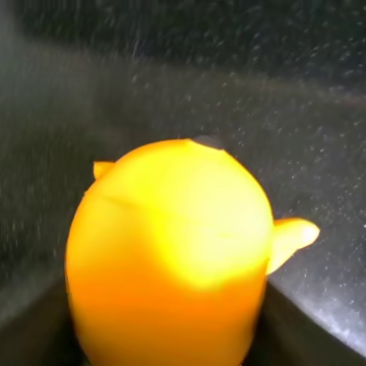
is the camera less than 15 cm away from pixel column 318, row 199 no
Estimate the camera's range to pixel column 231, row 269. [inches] 2.9 in
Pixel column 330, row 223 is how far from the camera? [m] 0.208 m
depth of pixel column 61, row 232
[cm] 20.9 cm
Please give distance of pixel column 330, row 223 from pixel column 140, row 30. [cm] 18.0 cm
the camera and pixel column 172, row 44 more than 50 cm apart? no
